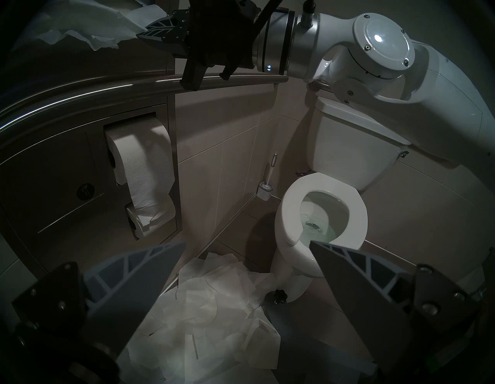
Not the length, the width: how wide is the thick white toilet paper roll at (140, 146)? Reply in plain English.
The true width of the thick white toilet paper roll at (140, 146) is 12.6 centimetres.
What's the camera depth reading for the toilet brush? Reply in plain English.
From the viewpoint of this photo, the toilet brush is 139.5 centimetres away.
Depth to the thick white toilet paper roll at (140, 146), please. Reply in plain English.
The camera is separated from the thick white toilet paper roll at (140, 146) by 35.7 centimetres.
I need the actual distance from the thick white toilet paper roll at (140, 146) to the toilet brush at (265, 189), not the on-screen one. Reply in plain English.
Measured in 3D, the distance from the thick white toilet paper roll at (140, 146) to the toilet brush at (265, 189) is 110.0 centimetres.
